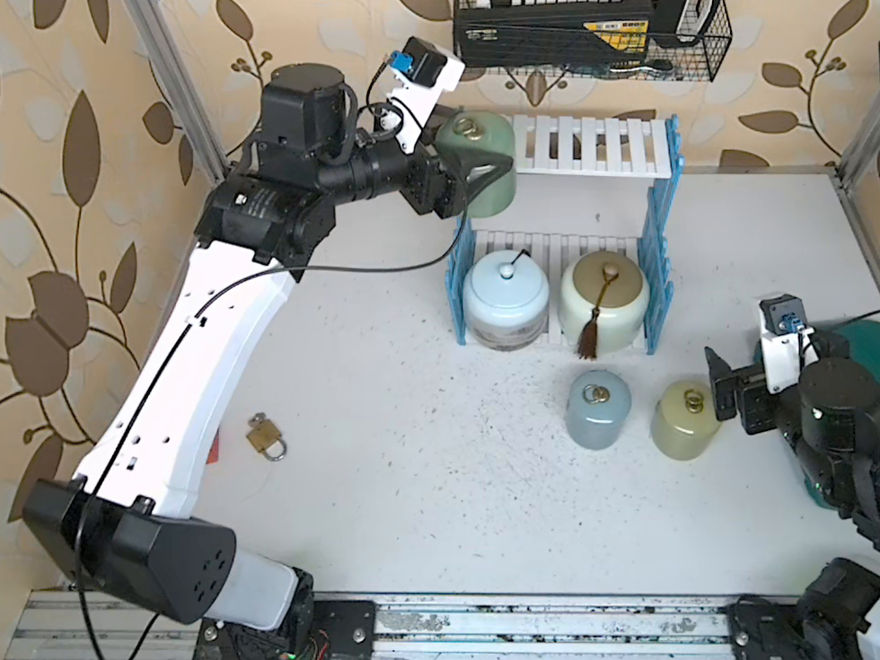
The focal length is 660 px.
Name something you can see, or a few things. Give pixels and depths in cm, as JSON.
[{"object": "black yellow tool box", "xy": [533, 32], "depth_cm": 84.3}]
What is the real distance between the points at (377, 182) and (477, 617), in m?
0.538
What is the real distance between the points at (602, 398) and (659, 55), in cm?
48.3
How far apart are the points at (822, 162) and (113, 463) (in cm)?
123.7
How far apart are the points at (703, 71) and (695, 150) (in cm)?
32.9
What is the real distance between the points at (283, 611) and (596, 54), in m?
0.726
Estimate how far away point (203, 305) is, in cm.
45.2
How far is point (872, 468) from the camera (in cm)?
50.8
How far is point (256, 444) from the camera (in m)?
0.900
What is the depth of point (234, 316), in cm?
45.5
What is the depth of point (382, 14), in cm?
101.9
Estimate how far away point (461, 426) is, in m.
0.921
